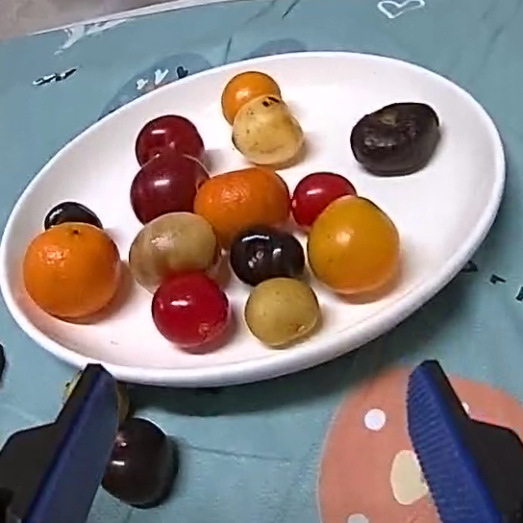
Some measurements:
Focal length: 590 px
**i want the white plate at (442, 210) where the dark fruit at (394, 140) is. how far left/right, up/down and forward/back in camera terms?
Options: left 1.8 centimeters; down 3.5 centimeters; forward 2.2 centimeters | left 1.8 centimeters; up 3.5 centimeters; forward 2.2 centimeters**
left 1.8 centimeters; up 3.5 centimeters; forward 2.2 centimeters

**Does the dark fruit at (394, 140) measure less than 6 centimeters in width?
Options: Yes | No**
Yes

